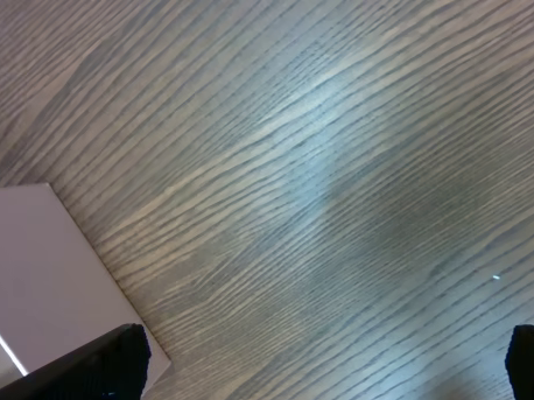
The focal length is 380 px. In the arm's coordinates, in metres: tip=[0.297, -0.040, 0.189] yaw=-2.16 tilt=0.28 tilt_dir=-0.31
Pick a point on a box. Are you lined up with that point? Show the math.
Box: pixel (22, 268)
Where the gripper would land: (343, 212)
Gap right in the image ≈ -0.213 m
Gap up in the image ≈ -0.033 m
Image right, in the arm's axes = (cos(yaw), sin(yaw)) = (cos(-2.16), sin(-2.16)) = (-0.556, -0.831)
Image up, in the arm's axes = (-sin(yaw), cos(yaw)) = (0.831, -0.556)
Move = gap right × image right + gap up × image up = -0.213 × (-0.556, -0.831) + (-0.033) × (0.831, -0.556) = (0.091, 0.195) m
New position = tip + move = (0.297, -0.040) + (0.091, 0.195) = (0.388, 0.155) m
Distance to move = √(0.091² + 0.195²) = 0.215 m
Lined up (within 0.02 m)? 0.215 ≥ 0.02, so no
